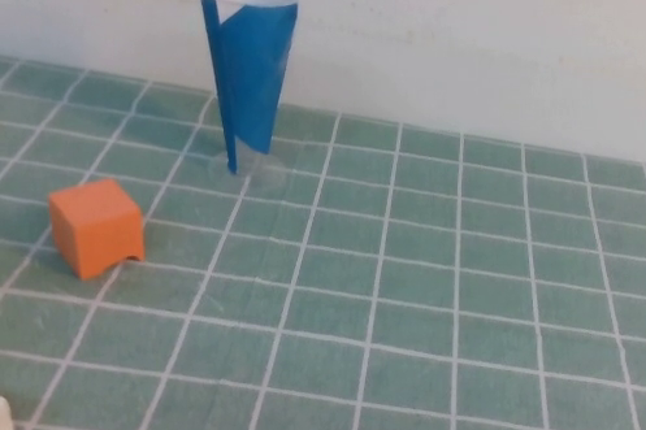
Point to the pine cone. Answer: not found
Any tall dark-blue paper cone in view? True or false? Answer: true
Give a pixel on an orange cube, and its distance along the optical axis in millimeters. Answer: [95, 226], 427 mm
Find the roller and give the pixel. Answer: no roller in view
